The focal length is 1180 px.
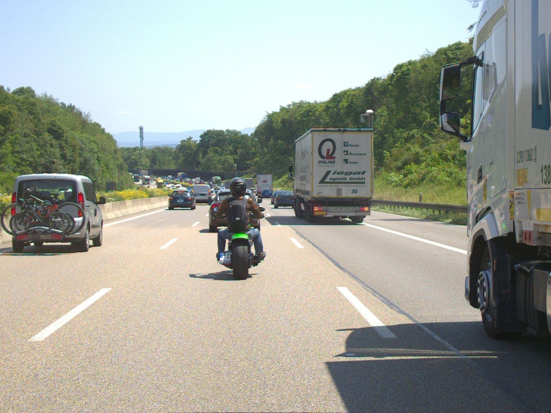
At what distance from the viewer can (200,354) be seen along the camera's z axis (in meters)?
10.4

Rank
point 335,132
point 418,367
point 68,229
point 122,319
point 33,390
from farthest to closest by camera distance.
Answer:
point 335,132, point 68,229, point 122,319, point 418,367, point 33,390

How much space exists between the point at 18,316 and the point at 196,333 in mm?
2574

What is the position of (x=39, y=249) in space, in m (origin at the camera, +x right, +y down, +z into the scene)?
(-5.50, 0.99, 27.42)

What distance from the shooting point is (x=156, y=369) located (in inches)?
379

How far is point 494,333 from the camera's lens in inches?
473

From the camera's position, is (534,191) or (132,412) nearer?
(132,412)

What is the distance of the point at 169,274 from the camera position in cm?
1957

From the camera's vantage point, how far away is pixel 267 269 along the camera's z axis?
69.3 feet

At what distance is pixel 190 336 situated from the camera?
11669 millimetres

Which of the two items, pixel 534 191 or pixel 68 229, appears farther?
pixel 68 229

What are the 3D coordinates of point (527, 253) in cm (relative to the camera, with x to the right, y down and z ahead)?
(224, 42, 1055)

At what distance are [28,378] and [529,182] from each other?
451 centimetres

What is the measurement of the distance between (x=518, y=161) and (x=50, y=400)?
15.7ft

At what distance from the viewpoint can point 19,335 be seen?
38.2ft

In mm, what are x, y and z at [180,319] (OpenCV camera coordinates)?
(-1051, 1245, 13089)

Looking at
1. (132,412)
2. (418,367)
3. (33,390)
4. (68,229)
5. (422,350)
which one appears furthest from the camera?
(68,229)

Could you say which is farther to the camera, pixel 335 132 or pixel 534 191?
pixel 335 132

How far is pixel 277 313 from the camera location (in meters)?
14.0

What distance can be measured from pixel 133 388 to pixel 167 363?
116 centimetres

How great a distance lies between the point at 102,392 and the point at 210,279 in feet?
34.1

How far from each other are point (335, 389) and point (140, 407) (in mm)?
1578

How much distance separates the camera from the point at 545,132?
948cm
